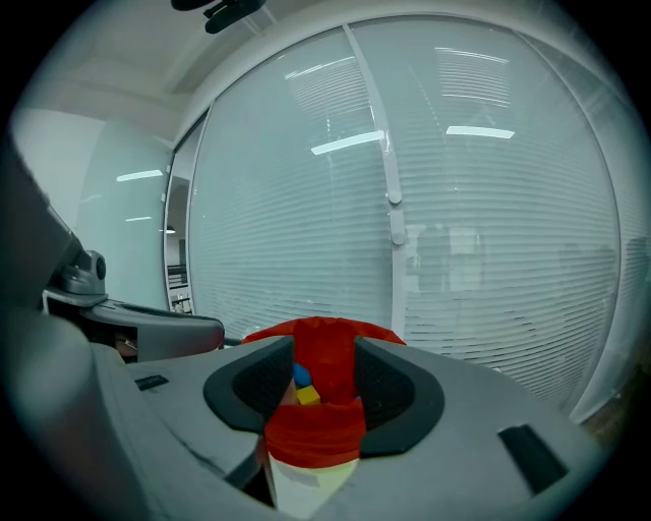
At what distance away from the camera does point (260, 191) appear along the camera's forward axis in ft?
1.616

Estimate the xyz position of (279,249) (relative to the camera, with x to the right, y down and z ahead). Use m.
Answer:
(-0.147, -0.035, 0.470)

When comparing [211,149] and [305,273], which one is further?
[211,149]

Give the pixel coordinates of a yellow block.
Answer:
(307,397)

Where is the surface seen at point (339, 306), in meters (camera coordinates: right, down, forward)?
(0.036, 0.124, 0.405)

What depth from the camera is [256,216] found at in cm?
50.3

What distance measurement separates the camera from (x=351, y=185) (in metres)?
0.375

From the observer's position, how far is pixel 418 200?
12.34 inches

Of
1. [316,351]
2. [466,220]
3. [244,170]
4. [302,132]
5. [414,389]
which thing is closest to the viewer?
[414,389]

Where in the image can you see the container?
[322, 433]

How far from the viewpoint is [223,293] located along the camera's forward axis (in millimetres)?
608

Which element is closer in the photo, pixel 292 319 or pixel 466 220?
pixel 466 220

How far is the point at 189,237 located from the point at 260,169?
0.652 m

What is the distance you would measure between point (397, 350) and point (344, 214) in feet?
1.158

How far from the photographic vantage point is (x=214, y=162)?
2.049ft

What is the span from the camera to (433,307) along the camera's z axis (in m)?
0.313

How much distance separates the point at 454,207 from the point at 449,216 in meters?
0.026

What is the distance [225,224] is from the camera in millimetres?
579

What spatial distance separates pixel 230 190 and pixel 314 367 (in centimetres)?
70.3
